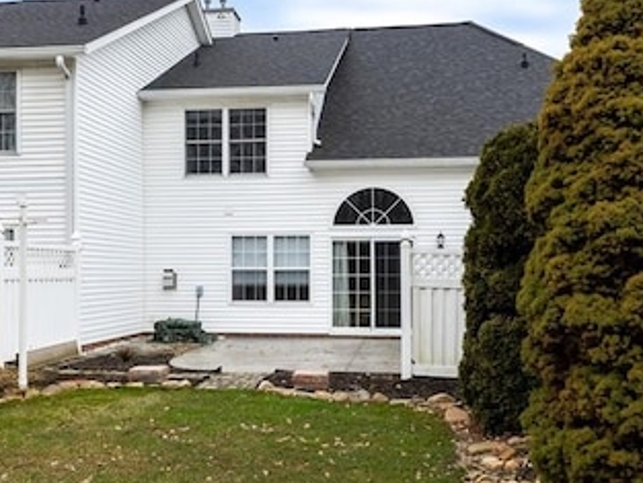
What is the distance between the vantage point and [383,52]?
716 inches

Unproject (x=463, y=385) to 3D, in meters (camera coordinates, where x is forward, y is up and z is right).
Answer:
(7.29, -1.42, 1.39)

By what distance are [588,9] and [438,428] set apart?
4.35 m

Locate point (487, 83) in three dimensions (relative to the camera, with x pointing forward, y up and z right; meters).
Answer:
(16.43, 3.43, 3.61)

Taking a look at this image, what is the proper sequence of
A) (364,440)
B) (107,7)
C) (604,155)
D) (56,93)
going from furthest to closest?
(107,7) > (56,93) > (364,440) > (604,155)

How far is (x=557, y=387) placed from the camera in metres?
3.62

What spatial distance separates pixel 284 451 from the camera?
598 cm

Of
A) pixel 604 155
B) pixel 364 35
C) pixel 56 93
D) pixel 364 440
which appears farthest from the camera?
pixel 364 35

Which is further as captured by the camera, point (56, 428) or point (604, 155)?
point (56, 428)

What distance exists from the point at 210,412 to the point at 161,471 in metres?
2.02

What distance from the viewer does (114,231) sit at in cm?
1377

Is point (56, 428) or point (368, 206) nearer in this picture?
point (56, 428)

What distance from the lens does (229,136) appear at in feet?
49.4

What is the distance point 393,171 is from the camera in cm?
1459

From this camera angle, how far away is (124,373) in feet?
32.4

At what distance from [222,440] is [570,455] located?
3.60 meters

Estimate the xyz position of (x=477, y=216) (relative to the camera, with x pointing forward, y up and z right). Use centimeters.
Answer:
(706, 23, 147)

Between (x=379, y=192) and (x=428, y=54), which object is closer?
(x=379, y=192)

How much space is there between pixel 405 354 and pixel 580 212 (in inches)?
239

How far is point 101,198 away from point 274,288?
12.4ft

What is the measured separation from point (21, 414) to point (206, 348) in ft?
18.7

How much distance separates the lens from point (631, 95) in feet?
11.4

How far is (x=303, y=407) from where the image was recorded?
772 centimetres
